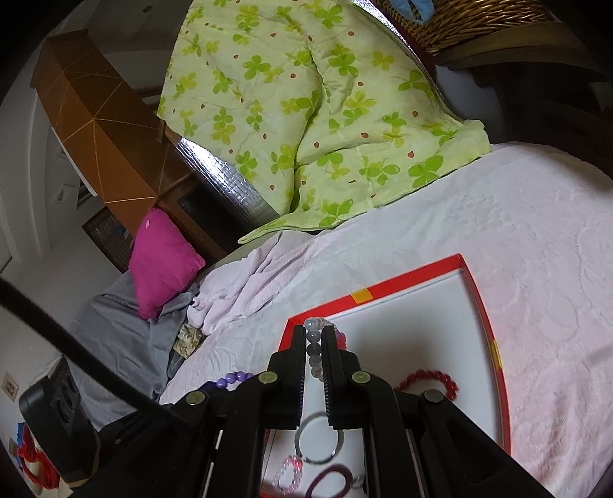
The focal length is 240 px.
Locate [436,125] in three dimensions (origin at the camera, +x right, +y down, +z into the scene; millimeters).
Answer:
(364, -417, 515)

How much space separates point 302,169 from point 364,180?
0.25 meters

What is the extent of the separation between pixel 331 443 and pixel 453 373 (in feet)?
0.46

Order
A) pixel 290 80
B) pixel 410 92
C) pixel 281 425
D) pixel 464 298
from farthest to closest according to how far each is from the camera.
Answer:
1. pixel 290 80
2. pixel 410 92
3. pixel 464 298
4. pixel 281 425

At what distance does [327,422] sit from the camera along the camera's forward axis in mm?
218

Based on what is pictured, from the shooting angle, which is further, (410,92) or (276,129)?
(276,129)

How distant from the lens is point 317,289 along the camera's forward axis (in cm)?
43.9

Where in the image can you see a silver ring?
[318, 441]

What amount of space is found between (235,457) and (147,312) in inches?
37.60

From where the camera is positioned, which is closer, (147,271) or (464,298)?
(464,298)

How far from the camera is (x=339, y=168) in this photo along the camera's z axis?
2.131 feet

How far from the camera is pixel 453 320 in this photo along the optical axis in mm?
208

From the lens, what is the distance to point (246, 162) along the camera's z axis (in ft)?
2.62

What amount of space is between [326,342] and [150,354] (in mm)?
851

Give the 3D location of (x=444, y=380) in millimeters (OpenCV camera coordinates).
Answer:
(121, 100, 172)

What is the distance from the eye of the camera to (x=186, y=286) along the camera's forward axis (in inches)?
31.64

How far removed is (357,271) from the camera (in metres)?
0.39

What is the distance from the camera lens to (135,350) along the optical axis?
65.6 cm
